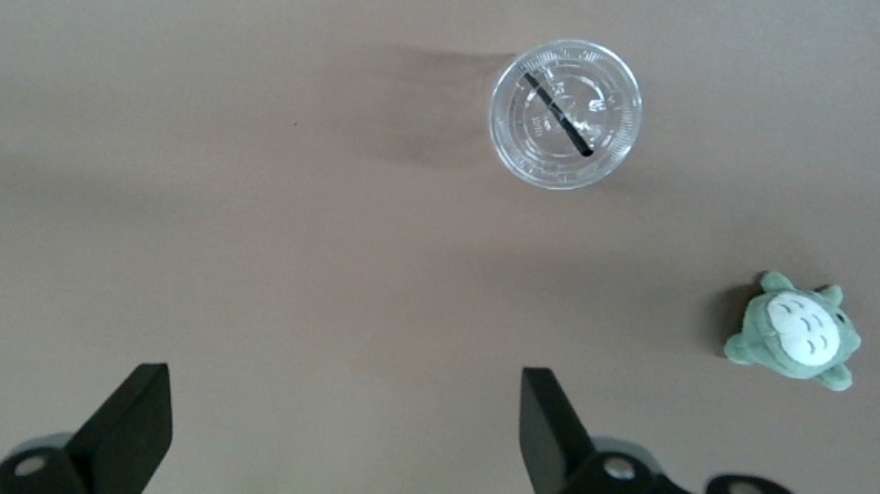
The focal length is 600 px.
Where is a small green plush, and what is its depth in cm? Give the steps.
Location: (796, 333)
Endpoints: (785, 374), (808, 291)
Size in pixels = sqrt((808 - 785)**2 + (374 - 291)**2) = 86 px
Real size ~ 7.6 cm
Distance = focal length * real size / size in pixels = 600 * 7.6 / 86 = 53.0 cm
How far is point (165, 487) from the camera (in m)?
0.634
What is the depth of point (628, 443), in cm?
60.7
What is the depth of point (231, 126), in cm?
53.5
